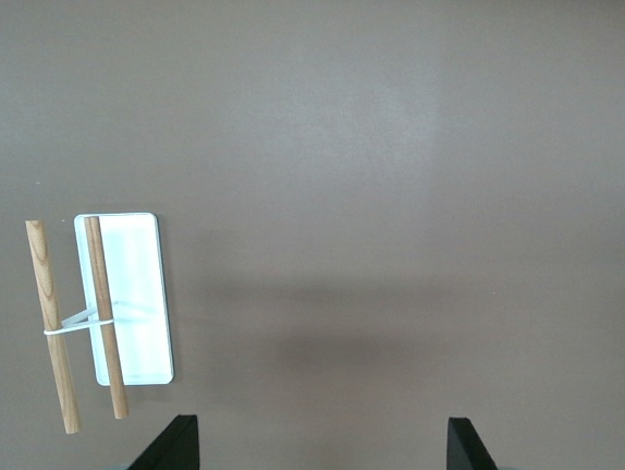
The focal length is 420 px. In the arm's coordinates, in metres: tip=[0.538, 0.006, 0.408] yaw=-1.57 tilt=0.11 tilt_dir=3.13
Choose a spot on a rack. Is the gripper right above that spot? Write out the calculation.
Rack: at (110, 316)
Spot straight below the gripper: (344, 252)
Offset right in the picture ~ -0.271 m
Offset up in the picture ~ -0.054 m
Picture right, in the arm's axes = (cos(yaw), sin(yaw)) = (cos(-1.57), sin(-1.57)) = (0.001, -1.000)
Picture up, in the arm's axes = (-sin(yaw), cos(yaw)) = (1.000, 0.001)
Move = offset right * picture right + offset up * picture up = -0.271 * (0.001, -1.000) + (-0.054) * (1.000, 0.001) = (-0.054, 0.271) m
Goal = tip + move = (0.538, 0.006) + (-0.054, 0.271) = (0.484, 0.277) m
Distance to move = sqrt((-0.054)**2 + 0.271**2) = 0.276 m
Lined up (within 0.02 m)? 0.276 >= 0.02, so no
